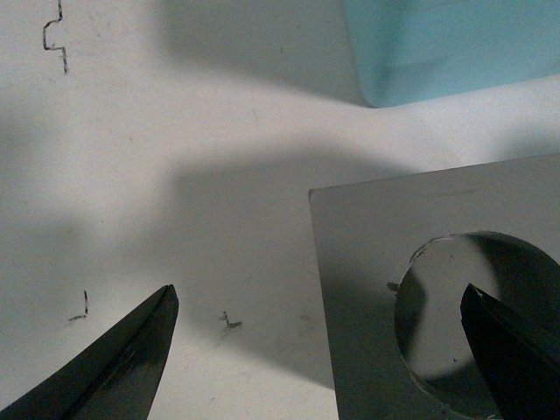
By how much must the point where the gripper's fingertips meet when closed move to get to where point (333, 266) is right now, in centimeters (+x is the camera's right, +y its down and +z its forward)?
(0.7, -0.6, 0.2)

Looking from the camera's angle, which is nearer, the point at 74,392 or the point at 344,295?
the point at 74,392

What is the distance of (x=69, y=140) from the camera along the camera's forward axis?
0.703 feet

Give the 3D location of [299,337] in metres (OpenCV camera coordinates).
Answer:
(0.010, 0.063, 0.180)

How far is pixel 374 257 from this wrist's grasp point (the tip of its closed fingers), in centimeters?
2.1

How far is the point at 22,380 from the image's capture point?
0.649 feet

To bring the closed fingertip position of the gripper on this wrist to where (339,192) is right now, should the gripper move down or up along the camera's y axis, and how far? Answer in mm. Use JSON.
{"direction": "up", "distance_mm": 28}

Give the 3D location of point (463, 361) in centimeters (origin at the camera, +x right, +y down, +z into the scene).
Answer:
(5.6, 4.5, 10.5)

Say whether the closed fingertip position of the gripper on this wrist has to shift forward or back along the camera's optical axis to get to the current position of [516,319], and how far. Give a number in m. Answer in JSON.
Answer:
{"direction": "back", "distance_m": 0.018}

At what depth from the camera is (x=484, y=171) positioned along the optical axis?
3.98 inches

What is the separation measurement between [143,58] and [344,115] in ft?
0.424

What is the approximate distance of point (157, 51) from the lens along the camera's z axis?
0.215 meters

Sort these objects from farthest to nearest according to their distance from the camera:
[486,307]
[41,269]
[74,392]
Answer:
[41,269] → [486,307] → [74,392]

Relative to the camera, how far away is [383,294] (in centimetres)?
10.0

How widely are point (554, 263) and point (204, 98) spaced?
0.183m

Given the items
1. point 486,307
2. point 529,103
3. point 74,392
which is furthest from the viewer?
point 529,103

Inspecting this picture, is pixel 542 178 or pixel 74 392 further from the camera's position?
pixel 542 178

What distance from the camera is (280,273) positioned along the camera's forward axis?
185mm

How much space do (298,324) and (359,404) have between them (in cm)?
8.5

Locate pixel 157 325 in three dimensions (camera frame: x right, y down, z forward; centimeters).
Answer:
(-3.0, 2.7, 8.6)

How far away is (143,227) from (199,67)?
10.1 centimetres

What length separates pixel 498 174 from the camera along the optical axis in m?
0.100

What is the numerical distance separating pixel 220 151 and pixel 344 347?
0.135 meters

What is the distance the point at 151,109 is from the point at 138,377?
170mm

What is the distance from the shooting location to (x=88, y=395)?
0.203 ft

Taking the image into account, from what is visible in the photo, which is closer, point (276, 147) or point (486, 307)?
point (486, 307)

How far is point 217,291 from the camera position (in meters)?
0.189
